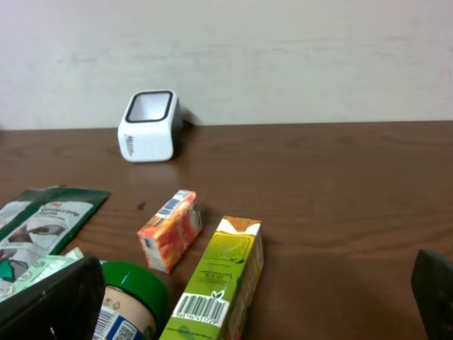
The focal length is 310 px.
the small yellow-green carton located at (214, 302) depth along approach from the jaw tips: 81 mm
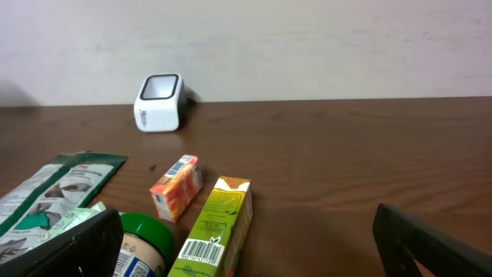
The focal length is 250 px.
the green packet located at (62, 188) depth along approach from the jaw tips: 215 mm
